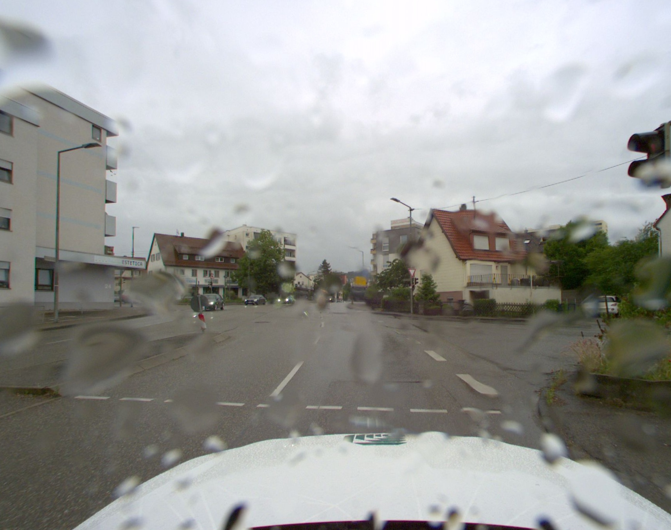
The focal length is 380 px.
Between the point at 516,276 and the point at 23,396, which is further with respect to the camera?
the point at 516,276

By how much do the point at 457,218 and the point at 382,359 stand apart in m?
27.5

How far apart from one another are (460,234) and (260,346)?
25230 millimetres

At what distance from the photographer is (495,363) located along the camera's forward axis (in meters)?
8.13

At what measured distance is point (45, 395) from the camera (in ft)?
19.0

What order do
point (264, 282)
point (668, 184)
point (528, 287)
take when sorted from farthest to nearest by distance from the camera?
point (264, 282) > point (528, 287) > point (668, 184)

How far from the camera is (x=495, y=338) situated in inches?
478

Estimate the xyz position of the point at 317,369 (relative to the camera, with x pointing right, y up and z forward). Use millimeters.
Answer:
(-319, -2134, 7730)

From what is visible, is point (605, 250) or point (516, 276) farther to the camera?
point (516, 276)

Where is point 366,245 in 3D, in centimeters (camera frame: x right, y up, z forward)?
(528, 303, 6037)

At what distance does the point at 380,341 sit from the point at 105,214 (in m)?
29.7

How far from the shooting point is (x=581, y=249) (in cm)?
3396

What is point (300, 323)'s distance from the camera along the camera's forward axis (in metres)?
19.2

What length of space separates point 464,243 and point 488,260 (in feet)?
7.70

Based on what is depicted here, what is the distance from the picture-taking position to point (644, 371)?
457cm

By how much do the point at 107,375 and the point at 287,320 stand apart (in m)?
14.5

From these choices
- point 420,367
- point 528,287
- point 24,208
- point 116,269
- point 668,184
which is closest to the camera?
point 668,184

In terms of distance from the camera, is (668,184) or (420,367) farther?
(420,367)

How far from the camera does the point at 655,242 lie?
77.9 feet

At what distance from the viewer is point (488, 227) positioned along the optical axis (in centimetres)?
3248

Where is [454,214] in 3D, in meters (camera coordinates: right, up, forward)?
(11.01, 4.48, 34.03)

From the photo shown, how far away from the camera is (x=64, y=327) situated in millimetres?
17665

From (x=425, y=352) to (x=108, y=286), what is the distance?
3001 centimetres
